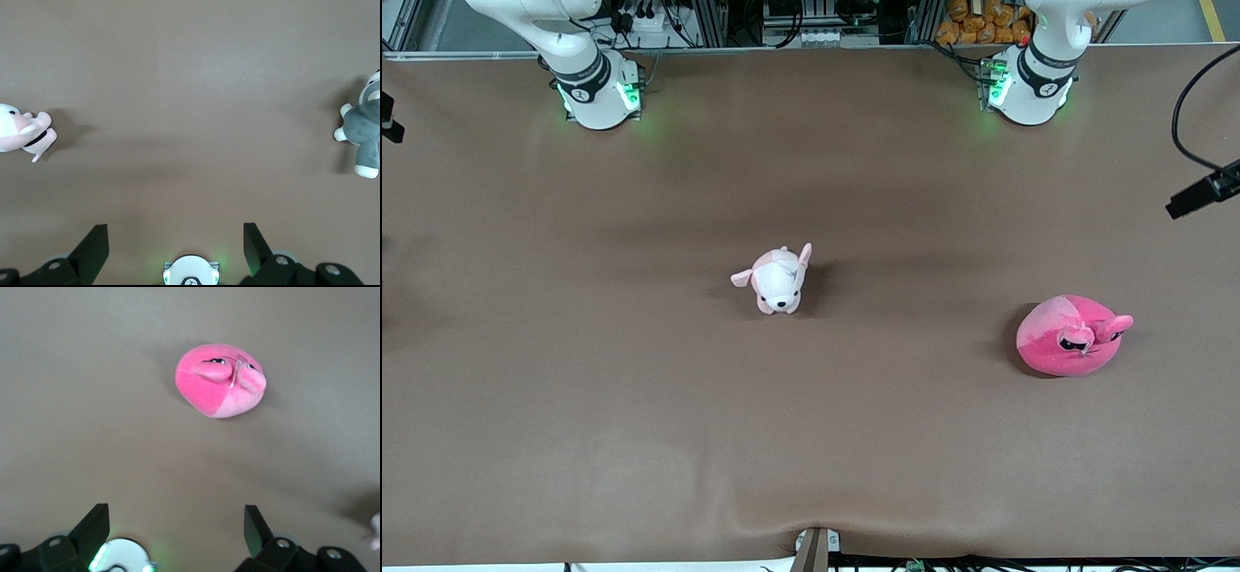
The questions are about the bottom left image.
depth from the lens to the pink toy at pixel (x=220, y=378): 15.7 in.
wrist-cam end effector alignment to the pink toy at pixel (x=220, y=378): Right 2.3 in / up 5.3 in.
